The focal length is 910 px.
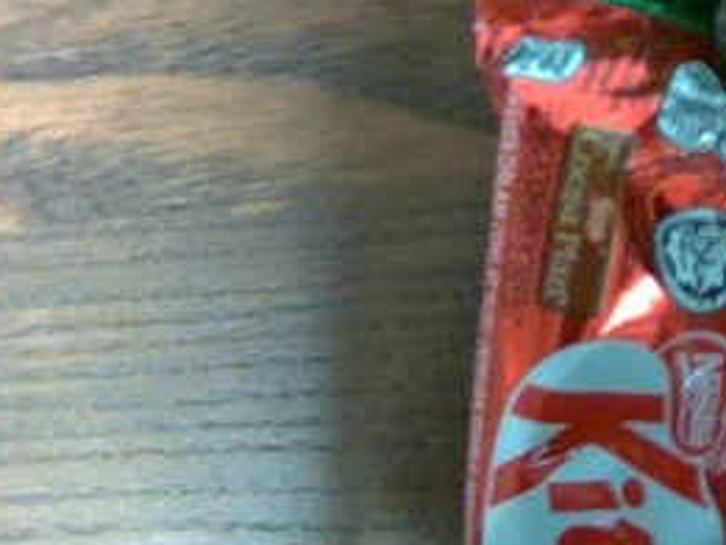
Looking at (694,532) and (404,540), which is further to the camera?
(404,540)

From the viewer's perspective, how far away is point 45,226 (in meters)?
0.11

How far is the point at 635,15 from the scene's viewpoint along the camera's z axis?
0.07 m

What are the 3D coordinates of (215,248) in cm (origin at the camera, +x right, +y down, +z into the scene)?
(-1.6, -0.3, 10.8)

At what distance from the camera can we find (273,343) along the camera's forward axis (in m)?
0.11

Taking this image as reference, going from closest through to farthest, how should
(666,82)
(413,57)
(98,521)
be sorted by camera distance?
(666,82) → (413,57) → (98,521)

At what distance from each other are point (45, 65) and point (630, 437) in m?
0.08

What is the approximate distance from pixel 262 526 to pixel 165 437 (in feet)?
0.05

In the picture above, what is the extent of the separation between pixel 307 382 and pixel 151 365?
1.9cm

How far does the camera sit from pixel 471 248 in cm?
9.9

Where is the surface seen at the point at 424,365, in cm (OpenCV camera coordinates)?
(0.7, 1.0, 10.2)

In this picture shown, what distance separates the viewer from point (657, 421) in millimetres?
73

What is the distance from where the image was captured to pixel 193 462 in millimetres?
113

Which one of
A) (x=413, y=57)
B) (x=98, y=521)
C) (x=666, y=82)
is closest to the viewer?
(x=666, y=82)

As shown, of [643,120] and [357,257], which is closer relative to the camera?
[643,120]

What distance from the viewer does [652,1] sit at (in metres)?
0.07

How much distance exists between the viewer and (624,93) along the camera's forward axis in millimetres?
69

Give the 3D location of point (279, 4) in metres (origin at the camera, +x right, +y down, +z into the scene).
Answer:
(-0.008, -0.029, 0.101)

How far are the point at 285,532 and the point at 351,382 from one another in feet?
0.07

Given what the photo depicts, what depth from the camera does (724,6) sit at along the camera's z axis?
0.283ft

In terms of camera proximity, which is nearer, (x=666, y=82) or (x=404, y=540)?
(x=666, y=82)

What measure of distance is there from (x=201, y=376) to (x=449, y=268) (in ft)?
0.11
